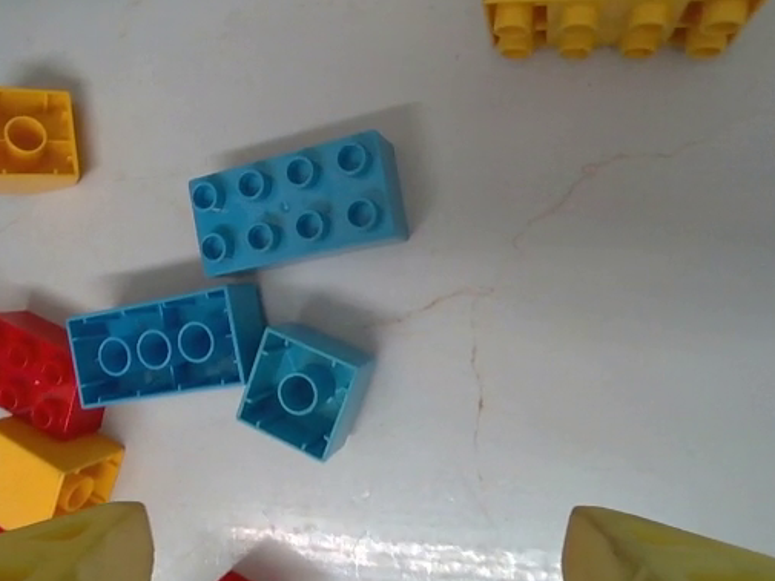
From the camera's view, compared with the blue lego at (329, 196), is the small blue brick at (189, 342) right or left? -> Left
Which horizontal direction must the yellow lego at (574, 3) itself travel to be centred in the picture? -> Left
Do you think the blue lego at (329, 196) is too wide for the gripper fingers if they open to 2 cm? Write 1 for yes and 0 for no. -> 1
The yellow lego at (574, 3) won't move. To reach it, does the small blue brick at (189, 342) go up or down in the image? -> Up
